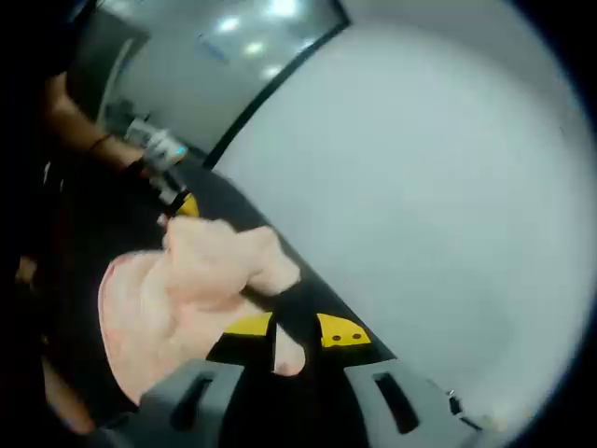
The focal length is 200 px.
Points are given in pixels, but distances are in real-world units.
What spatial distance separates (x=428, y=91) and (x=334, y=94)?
0.472 metres

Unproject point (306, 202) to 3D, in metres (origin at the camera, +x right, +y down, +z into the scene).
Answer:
(0.034, -0.083, 0.762)

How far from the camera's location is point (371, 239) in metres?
0.624

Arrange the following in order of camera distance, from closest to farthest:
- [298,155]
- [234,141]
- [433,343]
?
[433,343]
[298,155]
[234,141]

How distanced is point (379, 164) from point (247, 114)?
834 millimetres

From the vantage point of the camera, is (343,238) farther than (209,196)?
Yes

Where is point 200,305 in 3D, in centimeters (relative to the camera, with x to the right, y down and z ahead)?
(-12.0, 10.1, 20.6)

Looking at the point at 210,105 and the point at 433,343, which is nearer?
the point at 433,343

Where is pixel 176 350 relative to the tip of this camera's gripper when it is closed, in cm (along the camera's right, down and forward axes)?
(-12.8, 6.7, 0.6)

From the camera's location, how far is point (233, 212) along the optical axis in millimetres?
608

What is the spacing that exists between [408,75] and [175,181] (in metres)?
1.076

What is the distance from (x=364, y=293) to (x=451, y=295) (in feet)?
1.004

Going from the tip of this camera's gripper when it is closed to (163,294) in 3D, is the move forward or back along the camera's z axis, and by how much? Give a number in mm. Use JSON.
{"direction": "forward", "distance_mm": 46}

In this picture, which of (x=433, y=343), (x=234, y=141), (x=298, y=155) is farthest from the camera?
(x=234, y=141)

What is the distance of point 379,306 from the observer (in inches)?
22.25

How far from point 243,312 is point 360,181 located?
0.593 m

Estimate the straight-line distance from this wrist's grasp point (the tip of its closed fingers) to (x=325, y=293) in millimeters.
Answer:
470

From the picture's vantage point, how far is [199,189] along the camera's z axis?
554mm

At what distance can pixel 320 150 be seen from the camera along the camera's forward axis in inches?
30.71

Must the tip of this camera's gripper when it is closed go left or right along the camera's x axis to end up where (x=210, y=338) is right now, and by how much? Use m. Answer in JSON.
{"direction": "left", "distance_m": 0.108}

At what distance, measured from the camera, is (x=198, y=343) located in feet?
0.522

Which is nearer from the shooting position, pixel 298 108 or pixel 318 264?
pixel 318 264

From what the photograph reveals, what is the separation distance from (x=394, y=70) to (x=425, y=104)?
29.0 centimetres

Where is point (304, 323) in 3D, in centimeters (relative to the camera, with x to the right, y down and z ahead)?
(1.3, 19.4, 34.7)

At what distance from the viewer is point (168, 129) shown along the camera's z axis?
2.582 feet

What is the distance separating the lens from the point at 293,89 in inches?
37.12

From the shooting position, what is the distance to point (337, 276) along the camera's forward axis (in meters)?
0.651
